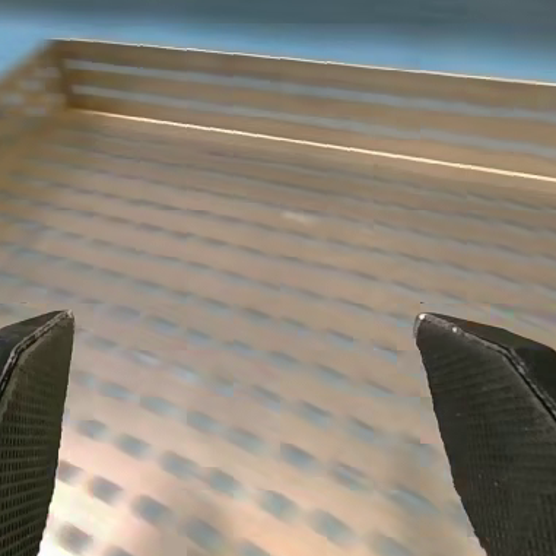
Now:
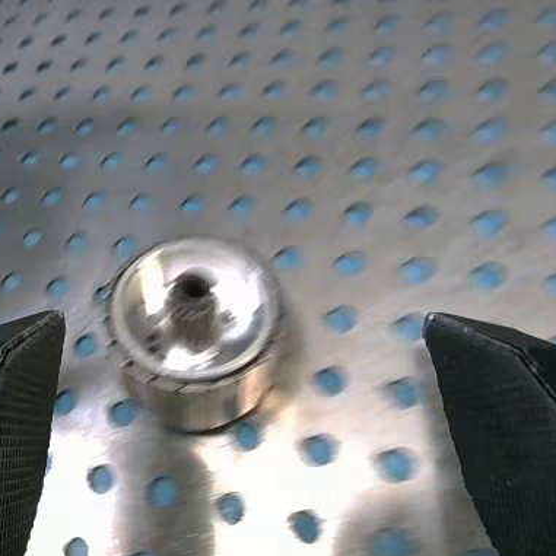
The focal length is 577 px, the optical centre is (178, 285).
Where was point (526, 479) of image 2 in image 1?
on the gripper
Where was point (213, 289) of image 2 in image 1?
out of view
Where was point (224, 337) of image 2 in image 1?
out of view
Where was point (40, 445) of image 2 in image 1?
on the gripper
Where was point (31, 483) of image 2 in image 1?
on the gripper
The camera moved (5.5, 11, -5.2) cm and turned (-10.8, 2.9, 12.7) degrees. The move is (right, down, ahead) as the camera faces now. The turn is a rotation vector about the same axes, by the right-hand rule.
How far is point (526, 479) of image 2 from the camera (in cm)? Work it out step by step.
In image 1: it moves with the camera, so can't triangulate
Estimated depth ≈ 7.2 cm
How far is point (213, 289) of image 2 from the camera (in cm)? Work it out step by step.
In image 1: out of view, so can't triangulate
Estimated depth ≈ 11.5 cm
